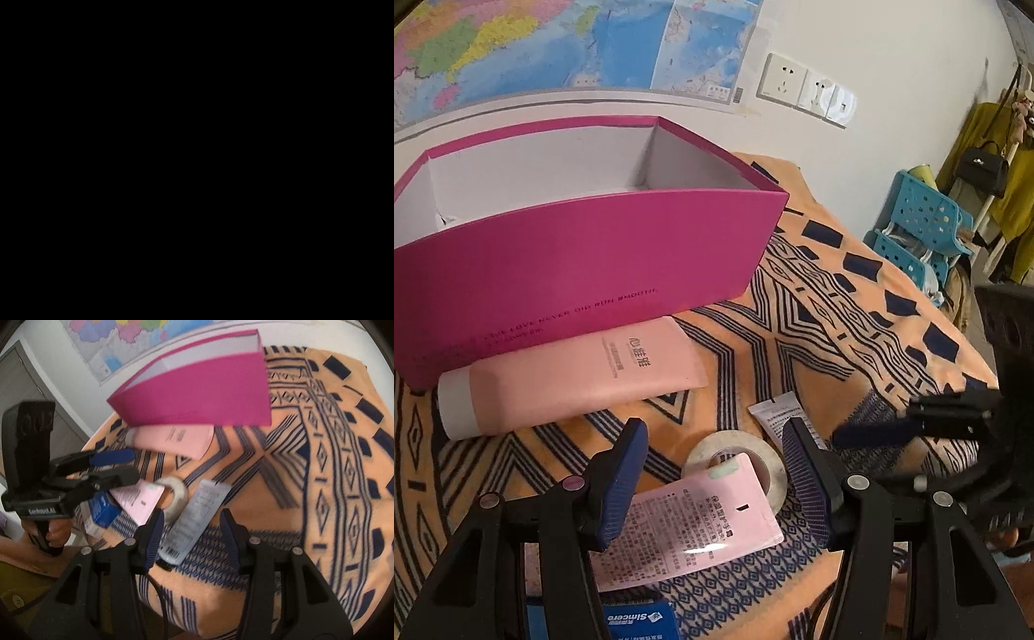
<question>Depth estimate for the white tube at 194,517, please.
(1) 301 millimetres
(2) 606 millimetres
(3) 149 millimetres</question>
<answer>(3)</answer>
<question>From this vantage point, how far off is the blue carton at 104,512?
(1) 93 millimetres
(2) 25 millimetres
(3) 177 millimetres
(4) 48 millimetres</question>
<answer>(3)</answer>
<question>Is the point at 301,428 nearer the camera than the point at 275,513, or is it the reverse?
(1) the point at 275,513
(2) the point at 301,428</question>
<answer>(1)</answer>
<question>Tell me how far into the scene the point at 261,456 sits, measured from the camera.
(1) 33 millimetres
(2) 158 millimetres
(3) 72 millimetres</question>
<answer>(2)</answer>
<question>I want to know how far the point at 87,412 is from the camera.
(1) 2669 millimetres
(2) 1594 millimetres
(3) 952 millimetres
(4) 4467 millimetres</question>
<answer>(3)</answer>
<question>From the camera, how far is the point at 69,438?
(1) 1054 millimetres
(2) 553 millimetres
(3) 290 millimetres</question>
<answer>(1)</answer>
<question>How far does the point at 265,425 lie from the point of view of this shot?
(1) 180 millimetres
(2) 278 millimetres</question>
<answer>(1)</answer>
<question>How much distance separates the camera from the point at 156,473?
(1) 213 millimetres
(2) 63 millimetres
(3) 116 millimetres
(4) 34 millimetres</question>
<answer>(1)</answer>
